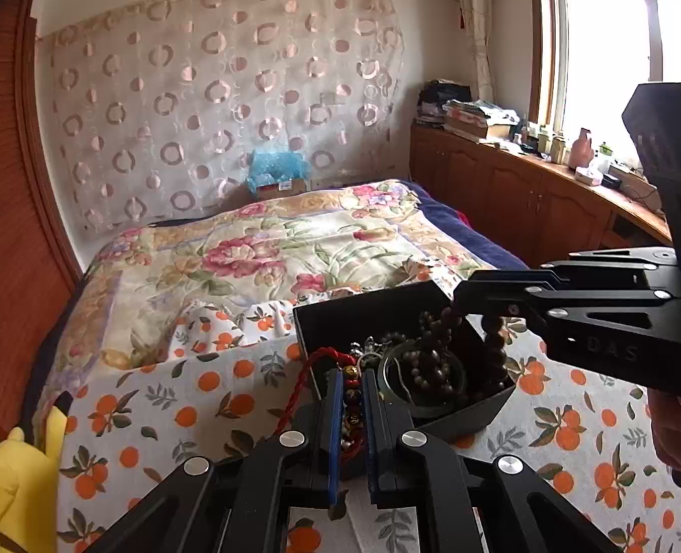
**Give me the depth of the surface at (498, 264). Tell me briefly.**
Somewhere near 89.3 centimeters.

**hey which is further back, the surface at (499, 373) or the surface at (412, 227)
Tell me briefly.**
That would be the surface at (412, 227).

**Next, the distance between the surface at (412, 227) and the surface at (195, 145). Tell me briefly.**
Looks like 139.2 centimeters.

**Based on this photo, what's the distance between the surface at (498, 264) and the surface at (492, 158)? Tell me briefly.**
approx 87.0 centimeters

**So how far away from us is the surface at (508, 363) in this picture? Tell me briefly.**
Looks like 25.6 centimeters.

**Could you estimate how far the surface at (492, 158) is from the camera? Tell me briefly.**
The camera is 143.4 centimeters from the surface at (492, 158).

